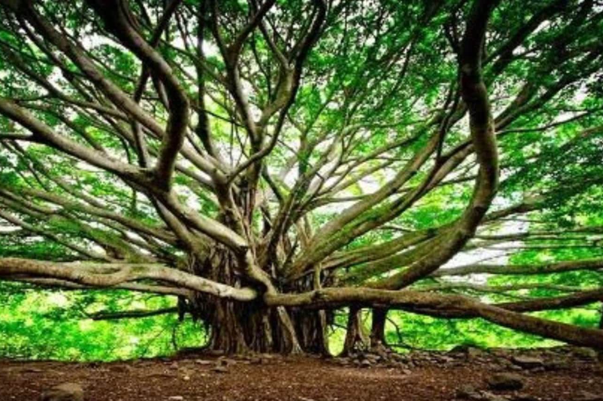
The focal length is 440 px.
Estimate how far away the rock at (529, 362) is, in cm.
452.7
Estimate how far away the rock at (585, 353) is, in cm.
510.2
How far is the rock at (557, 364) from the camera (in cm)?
442.2
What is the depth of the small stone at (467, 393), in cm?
304.3
